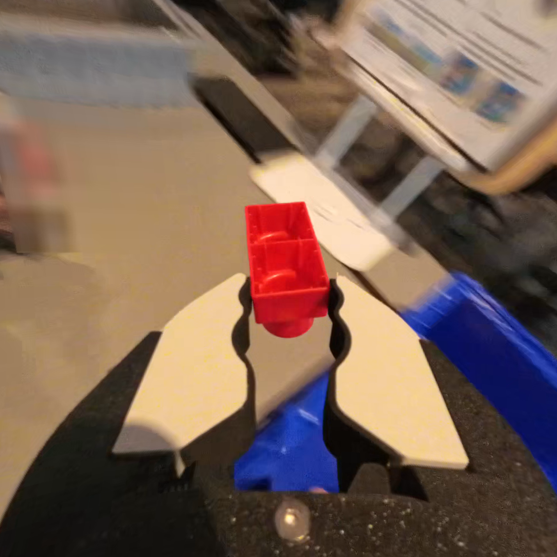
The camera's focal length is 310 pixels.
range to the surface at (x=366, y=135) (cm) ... 253.6
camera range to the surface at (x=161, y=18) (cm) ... 55.0
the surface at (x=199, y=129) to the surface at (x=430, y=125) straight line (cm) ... 35.4
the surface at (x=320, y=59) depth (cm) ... 317.6
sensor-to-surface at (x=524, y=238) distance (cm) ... 236.7
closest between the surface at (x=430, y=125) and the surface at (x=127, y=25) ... surface at (x=430, y=125)
